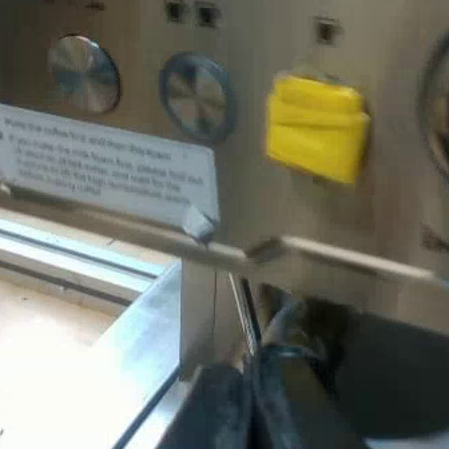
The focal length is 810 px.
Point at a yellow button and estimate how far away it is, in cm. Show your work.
Location: (317, 119)
Edges: (268, 119), (366, 139)
Size in pixels = sqrt((366 - 268)**2 + (139 - 119)**2) = 100 px
Actual size ~ 2.2 cm
Distance = focal length * actual size / size in pixels = 810 * 2.2 / 100 = 17.8 cm
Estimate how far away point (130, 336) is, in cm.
45.3
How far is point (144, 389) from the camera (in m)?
0.419
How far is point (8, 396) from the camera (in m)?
0.493
